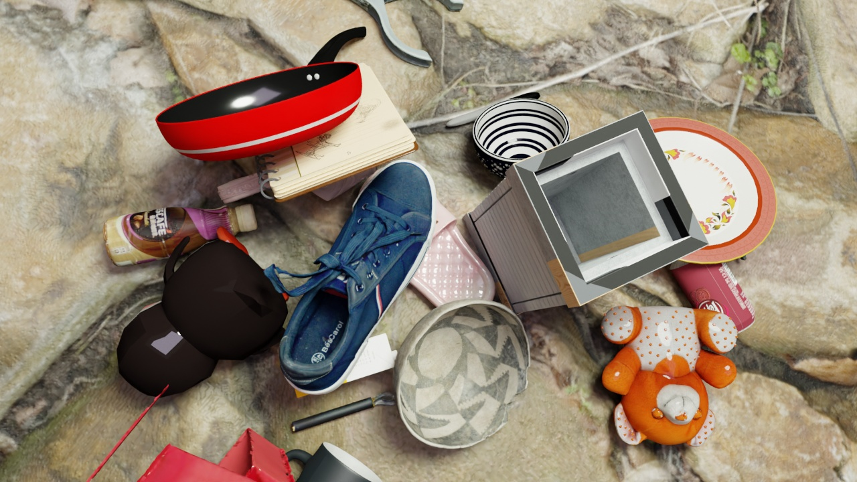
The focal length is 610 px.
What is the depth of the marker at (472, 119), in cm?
82.3
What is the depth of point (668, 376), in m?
0.713
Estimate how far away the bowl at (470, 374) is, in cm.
72.4
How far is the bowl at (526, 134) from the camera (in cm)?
78.9
